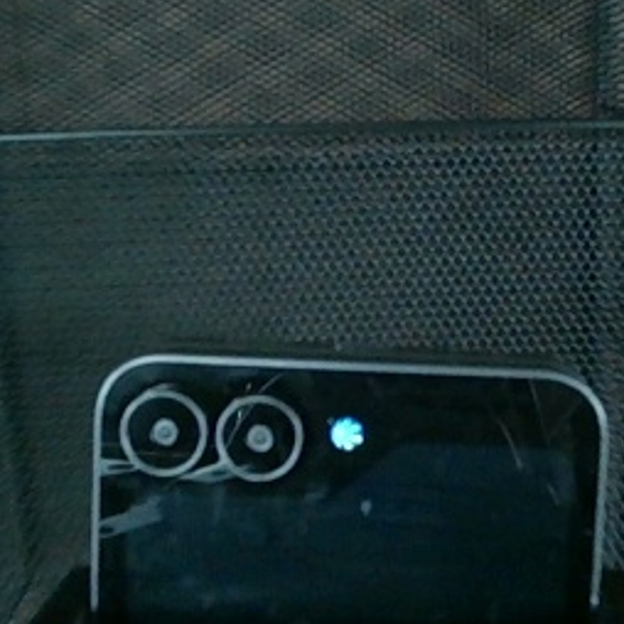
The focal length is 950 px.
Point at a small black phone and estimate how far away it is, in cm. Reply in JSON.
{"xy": [350, 551], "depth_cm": 13.5}
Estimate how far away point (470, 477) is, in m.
0.14
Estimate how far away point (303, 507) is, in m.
0.14
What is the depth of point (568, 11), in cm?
36.9
